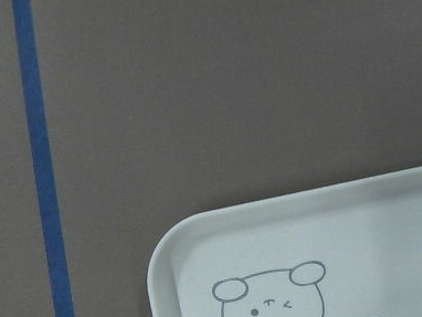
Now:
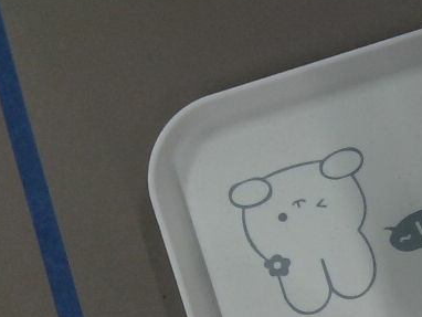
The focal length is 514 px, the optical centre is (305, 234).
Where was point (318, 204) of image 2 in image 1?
[285, 305]
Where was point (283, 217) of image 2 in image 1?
[255, 312]
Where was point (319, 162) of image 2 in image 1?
[289, 271]
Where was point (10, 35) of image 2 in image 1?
[52, 142]
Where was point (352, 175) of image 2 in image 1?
[315, 283]
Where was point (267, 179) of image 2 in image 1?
[245, 280]
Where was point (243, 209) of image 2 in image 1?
[223, 302]
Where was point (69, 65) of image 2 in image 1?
[96, 171]
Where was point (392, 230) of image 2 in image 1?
out of view
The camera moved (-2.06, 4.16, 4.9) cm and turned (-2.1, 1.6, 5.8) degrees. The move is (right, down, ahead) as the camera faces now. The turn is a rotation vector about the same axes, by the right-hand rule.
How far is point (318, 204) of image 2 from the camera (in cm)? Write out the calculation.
In image 1: (285, 305)
Lens distortion: small
Corrected for the turn = (285, 305) rotated by (2.1, -1.6, -5.8) degrees = (277, 288)
Shift in y = 288 - 204 = 84 px
Pixels from centre = 288 - 234 = 54 px
Depth = (focal length * move down - pixels from centre * move ahead) / shift = (514 * 4.16 - 54 * 4.9) / 84 = (2138.24 - 264.6) / 84 = 1873.64 / 84 = 22.3 cm
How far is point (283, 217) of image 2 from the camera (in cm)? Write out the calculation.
In image 1: (255, 312)
Lens distortion: small
Corrected for the turn = (255, 312) rotated by (2.1, -1.6, -5.8) degrees = (248, 298)
Shift in y = 298 - 217 = 81 px
Pixels from centre = 298 - 234 = 64 px
Depth = (focal length * move down - pixels from centre * move ahead) / shift = (514 * 4.16 - 64 * 4.9) / 81 = (2138.24 - 313.6) / 81 = 1824.64 / 81 = 22.5 cm
